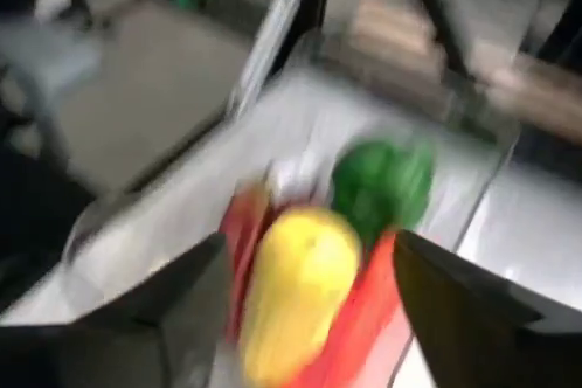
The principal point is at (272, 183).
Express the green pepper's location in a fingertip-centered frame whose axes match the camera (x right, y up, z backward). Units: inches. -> 2.5, 0.8, -5.7
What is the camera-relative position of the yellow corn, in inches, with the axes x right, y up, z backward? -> 0.4, -1.9, -7.5
